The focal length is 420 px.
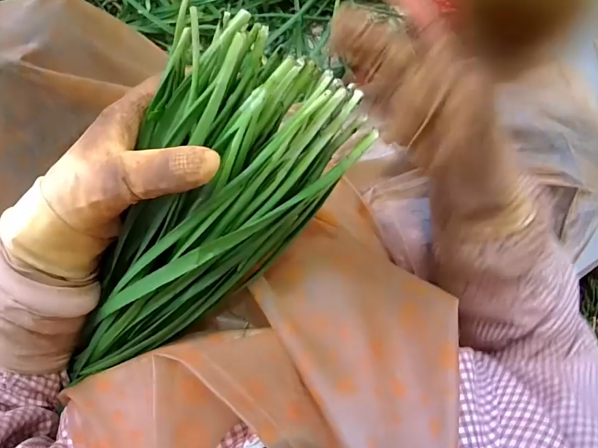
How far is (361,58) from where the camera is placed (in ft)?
0.922

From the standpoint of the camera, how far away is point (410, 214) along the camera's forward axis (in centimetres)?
41.7

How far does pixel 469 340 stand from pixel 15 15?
0.423 m

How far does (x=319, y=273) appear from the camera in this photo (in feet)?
0.872

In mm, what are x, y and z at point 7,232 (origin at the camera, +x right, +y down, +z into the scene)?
(-164, 8, 197)

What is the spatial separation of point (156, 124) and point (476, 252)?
0.234m

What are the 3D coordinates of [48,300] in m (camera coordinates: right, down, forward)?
(-0.140, 0.048, 0.206)

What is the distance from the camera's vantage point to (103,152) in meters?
0.204

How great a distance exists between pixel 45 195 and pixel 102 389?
11.7 centimetres

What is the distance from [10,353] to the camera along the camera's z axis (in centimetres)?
21.3

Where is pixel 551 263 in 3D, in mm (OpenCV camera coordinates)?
(193, 33, 274)

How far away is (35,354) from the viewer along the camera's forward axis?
0.224 m

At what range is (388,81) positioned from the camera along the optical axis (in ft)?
0.929

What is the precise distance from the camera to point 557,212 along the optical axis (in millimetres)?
329

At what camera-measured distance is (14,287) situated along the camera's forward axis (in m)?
0.195

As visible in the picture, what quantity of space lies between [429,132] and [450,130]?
1.7 centimetres
